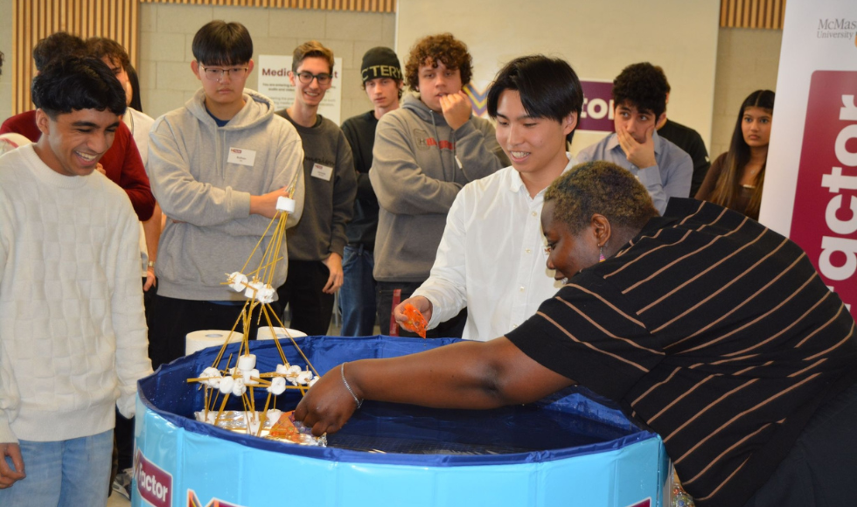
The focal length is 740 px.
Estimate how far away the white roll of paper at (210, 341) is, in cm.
184.1
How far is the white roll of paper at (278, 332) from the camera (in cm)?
192.2
